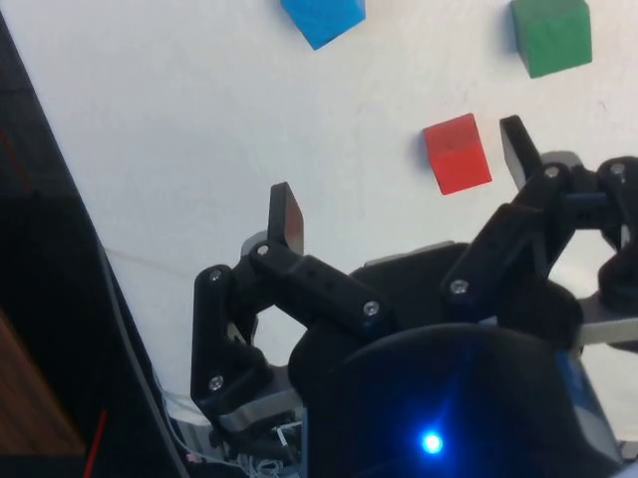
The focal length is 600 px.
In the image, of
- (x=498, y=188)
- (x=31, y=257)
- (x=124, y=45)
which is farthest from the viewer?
(x=31, y=257)

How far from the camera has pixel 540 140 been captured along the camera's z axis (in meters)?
0.610

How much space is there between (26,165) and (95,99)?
115.0 cm

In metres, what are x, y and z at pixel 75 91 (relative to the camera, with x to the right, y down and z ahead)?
(-0.235, -0.152, 0.584)

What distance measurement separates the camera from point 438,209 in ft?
2.210

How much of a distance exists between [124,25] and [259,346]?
1.533ft

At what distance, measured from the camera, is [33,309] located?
158.1 centimetres

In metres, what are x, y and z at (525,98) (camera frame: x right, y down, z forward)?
(0.193, -0.143, 0.576)

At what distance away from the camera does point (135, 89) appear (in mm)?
581

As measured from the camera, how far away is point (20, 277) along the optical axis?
63.64 inches

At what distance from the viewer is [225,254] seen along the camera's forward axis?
0.733 m

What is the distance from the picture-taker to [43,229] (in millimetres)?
1679

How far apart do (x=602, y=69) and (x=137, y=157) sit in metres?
0.460

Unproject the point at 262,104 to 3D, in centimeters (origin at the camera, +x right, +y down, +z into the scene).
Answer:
(-5.6, -14.1, 58.8)

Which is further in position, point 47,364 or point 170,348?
point 47,364

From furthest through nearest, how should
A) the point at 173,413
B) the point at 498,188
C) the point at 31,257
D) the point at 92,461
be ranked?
the point at 31,257, the point at 92,461, the point at 173,413, the point at 498,188

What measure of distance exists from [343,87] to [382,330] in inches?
18.38

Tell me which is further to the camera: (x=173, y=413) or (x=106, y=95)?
(x=173, y=413)

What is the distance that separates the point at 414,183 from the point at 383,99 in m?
0.108

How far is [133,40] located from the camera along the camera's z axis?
0.547 m

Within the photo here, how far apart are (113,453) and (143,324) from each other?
48.7 cm

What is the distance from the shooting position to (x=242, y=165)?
64.0cm

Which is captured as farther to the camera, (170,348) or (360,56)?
(170,348)
